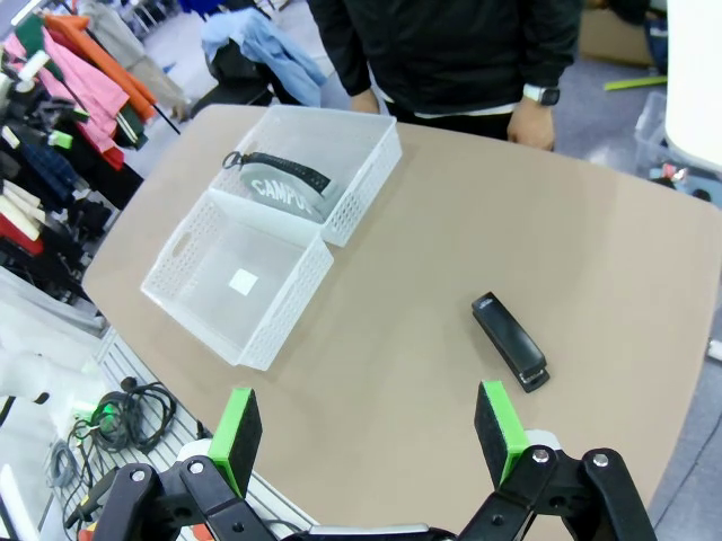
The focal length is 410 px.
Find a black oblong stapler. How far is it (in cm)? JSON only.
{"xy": [508, 335], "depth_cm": 40.9}
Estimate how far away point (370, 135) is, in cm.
64.7
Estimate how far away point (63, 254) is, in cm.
239.7
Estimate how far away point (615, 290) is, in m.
0.429
